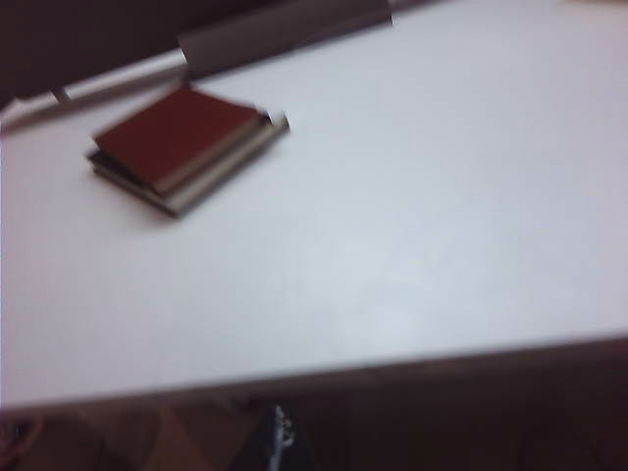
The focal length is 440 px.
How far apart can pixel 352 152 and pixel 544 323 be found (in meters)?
0.257

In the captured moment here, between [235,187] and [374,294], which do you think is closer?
[374,294]

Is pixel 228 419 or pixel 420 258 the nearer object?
pixel 420 258

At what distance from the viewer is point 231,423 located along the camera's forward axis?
44.53 inches

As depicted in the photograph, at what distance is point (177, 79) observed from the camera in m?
0.802

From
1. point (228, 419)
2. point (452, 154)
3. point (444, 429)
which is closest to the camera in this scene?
point (452, 154)

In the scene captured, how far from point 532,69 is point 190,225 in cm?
38.9

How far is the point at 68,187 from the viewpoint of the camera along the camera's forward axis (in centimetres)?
61.8

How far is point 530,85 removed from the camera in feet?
1.460

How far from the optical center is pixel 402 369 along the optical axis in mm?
281

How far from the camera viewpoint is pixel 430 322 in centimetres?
29.0

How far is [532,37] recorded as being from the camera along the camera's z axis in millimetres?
513

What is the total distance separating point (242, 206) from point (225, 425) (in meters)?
0.865

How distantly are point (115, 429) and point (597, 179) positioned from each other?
1.321 metres

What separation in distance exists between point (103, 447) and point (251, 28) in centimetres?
112.3

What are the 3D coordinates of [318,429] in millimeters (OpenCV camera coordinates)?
(-3, 456, 1046)

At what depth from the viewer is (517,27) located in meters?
0.539

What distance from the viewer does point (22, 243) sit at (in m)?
0.545

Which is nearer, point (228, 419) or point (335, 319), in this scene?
point (335, 319)

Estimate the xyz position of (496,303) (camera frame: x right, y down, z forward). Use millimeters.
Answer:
(112, 44, 285)

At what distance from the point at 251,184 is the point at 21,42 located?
693 mm

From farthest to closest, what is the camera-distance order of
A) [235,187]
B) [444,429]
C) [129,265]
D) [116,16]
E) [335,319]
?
[444,429], [116,16], [235,187], [129,265], [335,319]

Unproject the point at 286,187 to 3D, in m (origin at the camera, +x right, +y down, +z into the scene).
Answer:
(-0.034, -0.047, 0.453)
